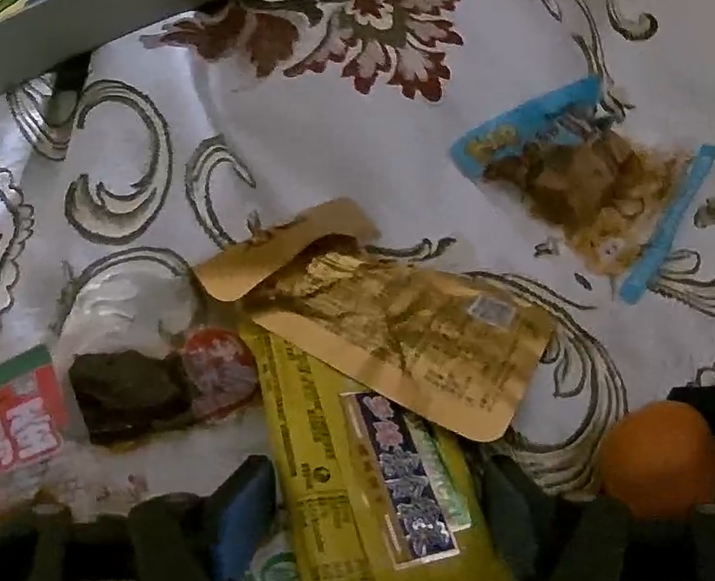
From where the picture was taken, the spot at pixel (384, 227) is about 21.5 centimeters away.
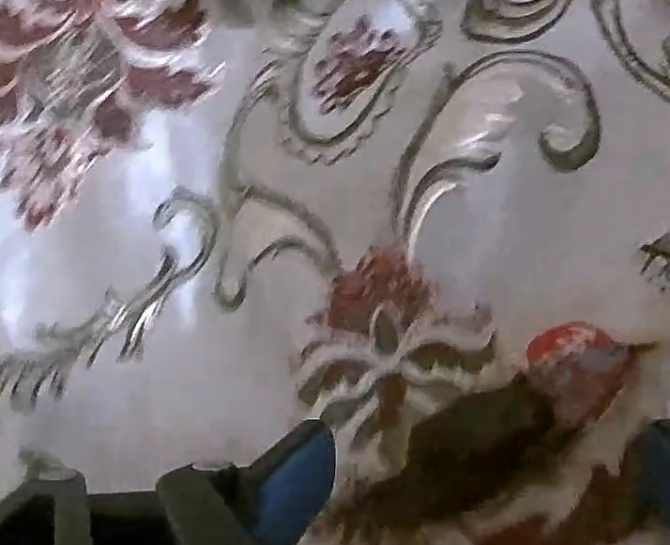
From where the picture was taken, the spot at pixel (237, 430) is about 22.5 centimeters away.
